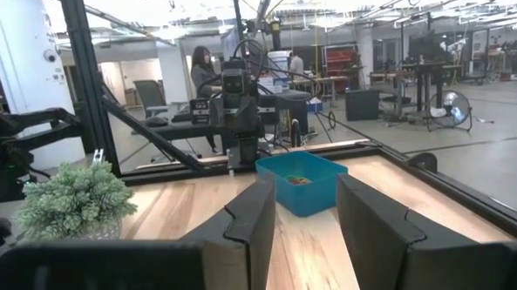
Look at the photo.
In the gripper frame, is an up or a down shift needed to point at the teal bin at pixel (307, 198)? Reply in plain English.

Shift down.

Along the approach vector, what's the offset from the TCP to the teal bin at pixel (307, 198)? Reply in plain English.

The teal bin: 342 mm.

